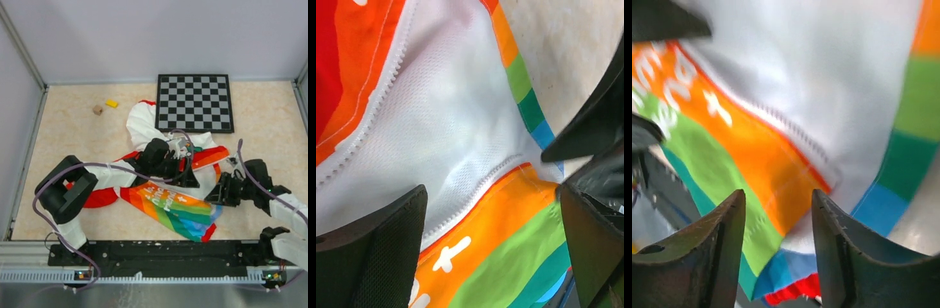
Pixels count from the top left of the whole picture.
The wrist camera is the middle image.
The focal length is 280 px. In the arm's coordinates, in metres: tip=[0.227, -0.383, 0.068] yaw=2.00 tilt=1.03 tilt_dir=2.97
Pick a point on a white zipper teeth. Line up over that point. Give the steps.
White zipper teeth: pixel (373, 115)
Going straight down, the gripper lands at: (449, 179)
Offset right in the picture ≈ -0.051 m
Offset up in the picture ≈ 0.039 m
Picture right, in the arm's axes = (cos(yaw), sin(yaw)) = (cos(2.00), sin(2.00)) = (-0.416, 0.909)
Picture up, in the arm's axes = (-sin(yaw), cos(yaw)) = (-0.909, -0.416)
Move = offset right · picture right + offset up · picture up = -0.051 · (-0.416, 0.909) + 0.039 · (-0.909, -0.416) = (-0.014, -0.063) m
New position = tip + move = (0.227, -0.383) + (-0.014, -0.063) = (0.213, -0.446) m
Length of the move = √((-0.014)² + (-0.063)²) = 0.065 m
Lined up to begin with (within 0.02 m)? 0.065 ≥ 0.02, so no
